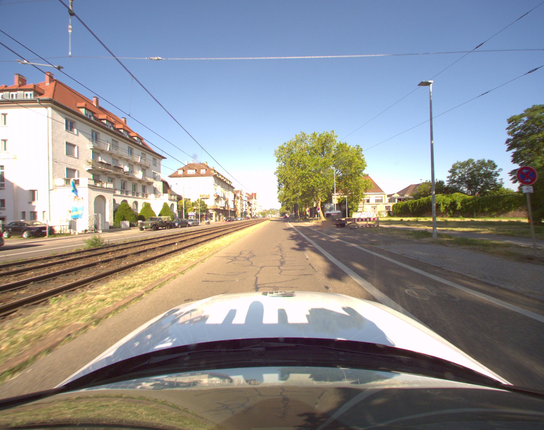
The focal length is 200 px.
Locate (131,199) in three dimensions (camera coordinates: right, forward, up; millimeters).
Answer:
(-27338, 38535, 2598)

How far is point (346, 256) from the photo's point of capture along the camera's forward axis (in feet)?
24.7

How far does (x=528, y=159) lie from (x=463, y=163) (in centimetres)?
1146

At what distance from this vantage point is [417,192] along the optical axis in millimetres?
55398

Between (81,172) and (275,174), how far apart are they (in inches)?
1192

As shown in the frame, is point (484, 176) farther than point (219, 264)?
Yes

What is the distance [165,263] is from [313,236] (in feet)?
34.5

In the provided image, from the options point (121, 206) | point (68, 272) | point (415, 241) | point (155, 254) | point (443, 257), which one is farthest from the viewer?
point (121, 206)

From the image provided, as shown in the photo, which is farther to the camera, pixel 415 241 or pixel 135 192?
pixel 135 192

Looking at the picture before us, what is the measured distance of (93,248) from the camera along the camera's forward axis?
11.1 metres

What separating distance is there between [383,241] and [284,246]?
585cm

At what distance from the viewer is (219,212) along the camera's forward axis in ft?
243

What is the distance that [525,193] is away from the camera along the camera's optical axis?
1767cm

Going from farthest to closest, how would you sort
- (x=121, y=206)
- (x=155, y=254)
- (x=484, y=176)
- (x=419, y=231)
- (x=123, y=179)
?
(x=484, y=176), (x=123, y=179), (x=121, y=206), (x=419, y=231), (x=155, y=254)

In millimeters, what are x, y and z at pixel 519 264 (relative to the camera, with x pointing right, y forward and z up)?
(7164, 5982, -1456)

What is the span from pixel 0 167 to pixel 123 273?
36342 mm

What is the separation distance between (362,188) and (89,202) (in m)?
45.0

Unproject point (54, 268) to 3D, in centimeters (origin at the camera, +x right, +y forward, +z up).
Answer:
(-726, 668, -177)

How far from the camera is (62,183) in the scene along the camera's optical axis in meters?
25.6

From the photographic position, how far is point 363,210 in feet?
186

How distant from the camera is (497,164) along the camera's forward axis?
43.0 m

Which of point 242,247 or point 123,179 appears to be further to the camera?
point 123,179

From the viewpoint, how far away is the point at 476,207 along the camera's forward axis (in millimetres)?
36348
